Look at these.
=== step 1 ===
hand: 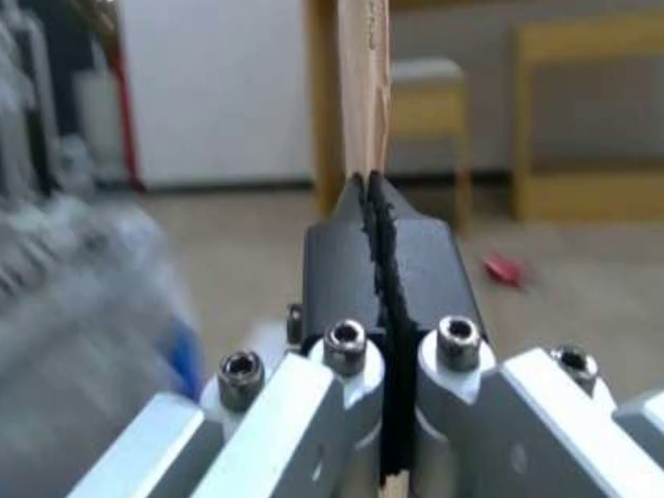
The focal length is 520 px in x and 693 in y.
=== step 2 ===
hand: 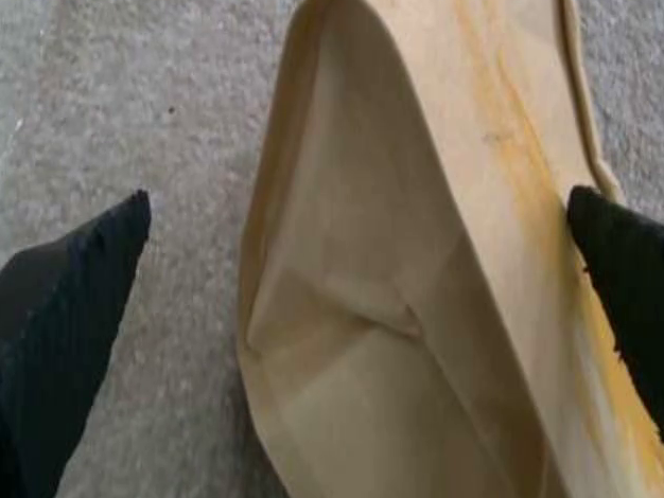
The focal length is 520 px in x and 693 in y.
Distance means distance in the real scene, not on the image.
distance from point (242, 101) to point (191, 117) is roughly 0.02 m
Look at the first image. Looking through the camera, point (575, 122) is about 2.03 m away.
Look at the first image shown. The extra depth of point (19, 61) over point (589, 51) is 0.90 m.
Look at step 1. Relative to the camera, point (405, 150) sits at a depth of 2.22 m.
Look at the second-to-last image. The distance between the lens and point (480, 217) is 1.79 m.
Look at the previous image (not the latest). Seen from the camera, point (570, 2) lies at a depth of 1.93 m.
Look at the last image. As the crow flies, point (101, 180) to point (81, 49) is 0.04 m.
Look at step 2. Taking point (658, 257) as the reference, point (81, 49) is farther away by 0.08 m.
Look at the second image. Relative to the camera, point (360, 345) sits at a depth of 0.12 m.
